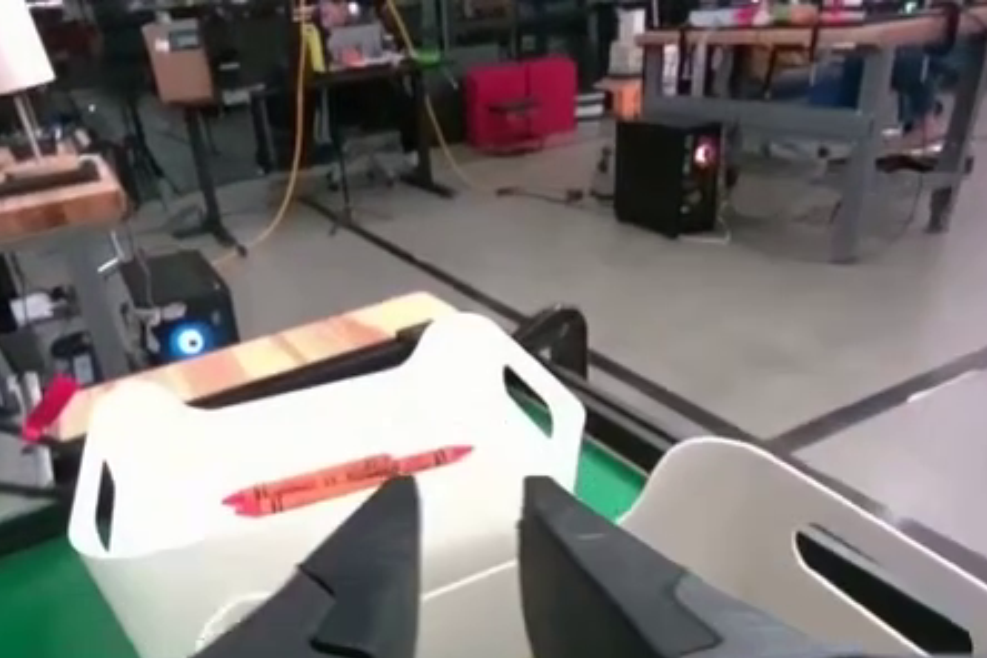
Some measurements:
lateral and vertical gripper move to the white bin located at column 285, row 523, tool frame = left by 5.6 cm / down by 7.5 cm
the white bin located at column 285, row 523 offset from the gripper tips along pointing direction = 12.6 cm
